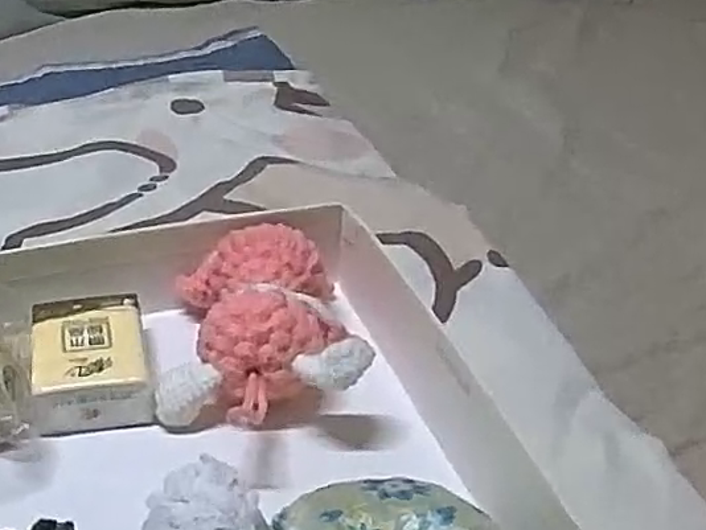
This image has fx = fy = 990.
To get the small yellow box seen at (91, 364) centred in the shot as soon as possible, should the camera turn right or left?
left
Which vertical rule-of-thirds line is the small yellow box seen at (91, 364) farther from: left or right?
right
